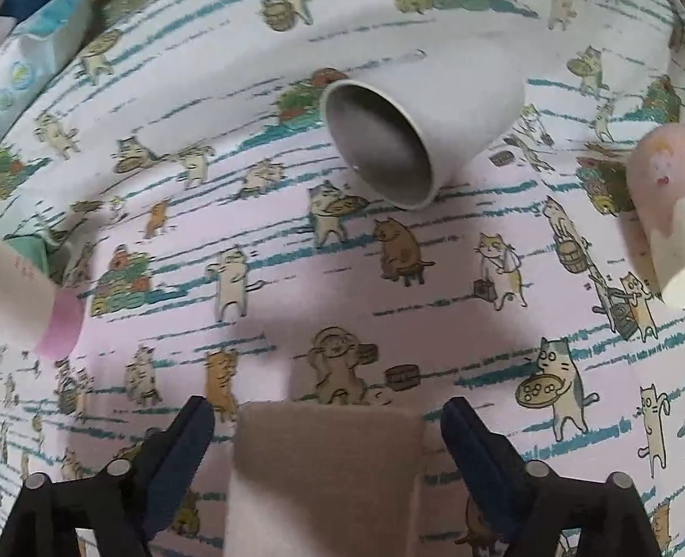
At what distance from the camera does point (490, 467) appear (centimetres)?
7.0
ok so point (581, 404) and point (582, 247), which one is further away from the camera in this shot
point (582, 247)
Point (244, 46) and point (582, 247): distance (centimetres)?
23.5
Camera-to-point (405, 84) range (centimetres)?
13.1
